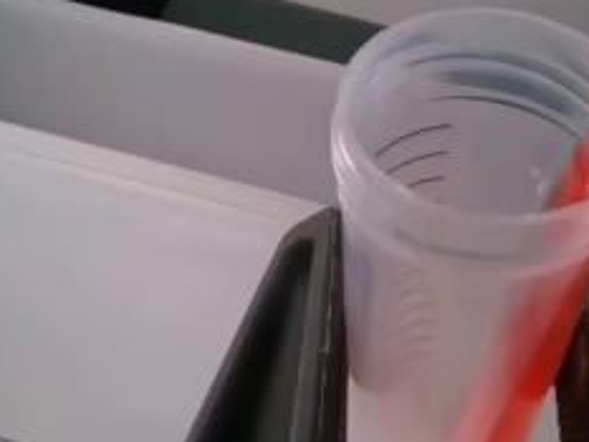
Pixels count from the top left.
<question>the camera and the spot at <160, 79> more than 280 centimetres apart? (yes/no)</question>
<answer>no</answer>
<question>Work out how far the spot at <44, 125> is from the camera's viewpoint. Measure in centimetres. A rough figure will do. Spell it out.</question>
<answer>one hundred twenty-one centimetres</answer>
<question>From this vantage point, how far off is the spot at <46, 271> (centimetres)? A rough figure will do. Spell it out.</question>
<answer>ninety-eight centimetres</answer>
